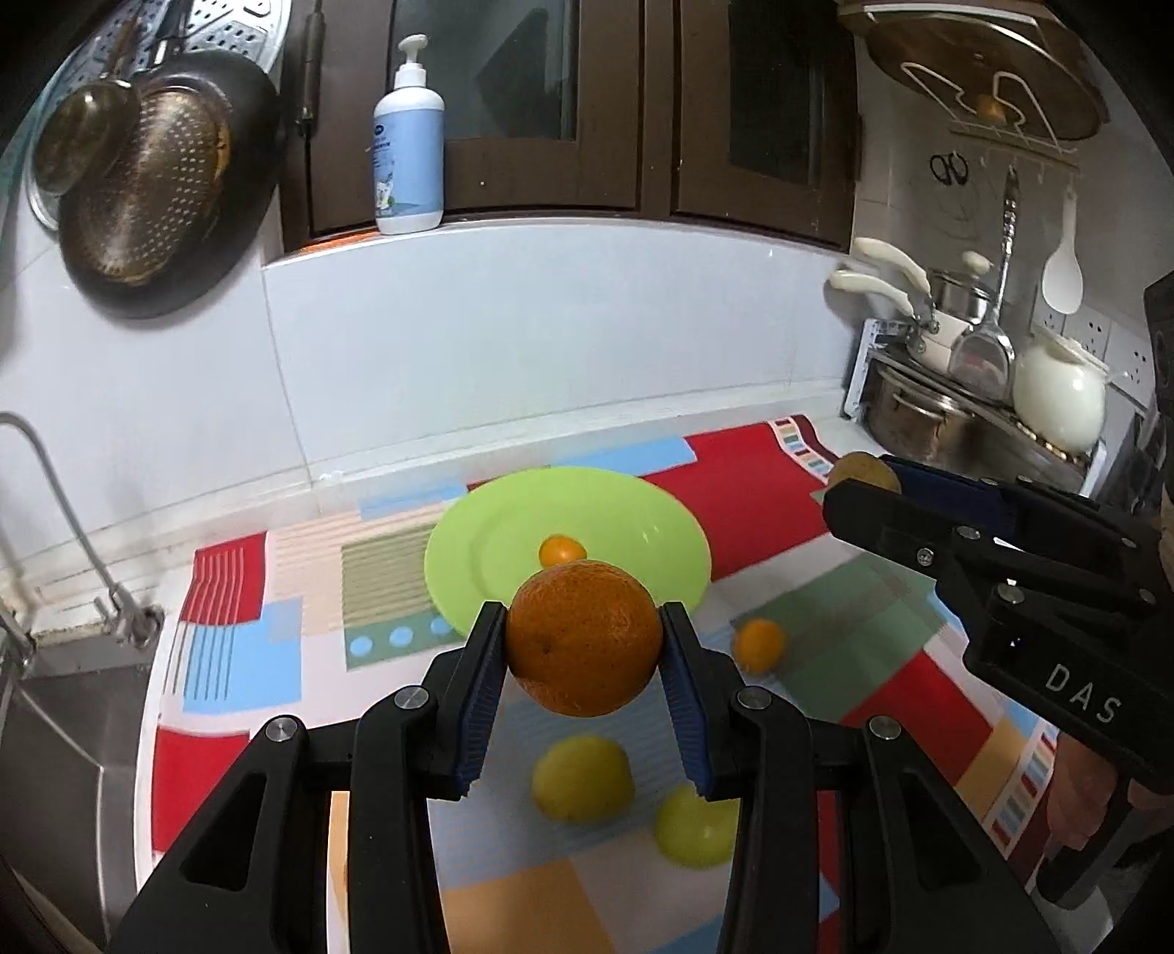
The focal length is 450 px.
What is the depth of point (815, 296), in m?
0.492
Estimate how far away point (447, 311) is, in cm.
34.4
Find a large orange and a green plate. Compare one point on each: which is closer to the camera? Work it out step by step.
Large orange: at (585, 637), depth ≈ 9.6 cm
Green plate: at (483, 548), depth ≈ 35.6 cm
Depths: 9.6 < 35.6
Closer: large orange
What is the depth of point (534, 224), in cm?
33.4
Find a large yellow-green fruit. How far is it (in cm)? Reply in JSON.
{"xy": [580, 780], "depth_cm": 17.6}
